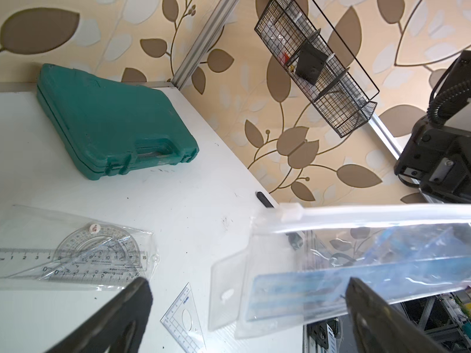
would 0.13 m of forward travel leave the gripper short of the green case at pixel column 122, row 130 yes
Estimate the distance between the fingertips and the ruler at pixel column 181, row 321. 27.5 cm
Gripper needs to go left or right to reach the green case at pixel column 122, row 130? left
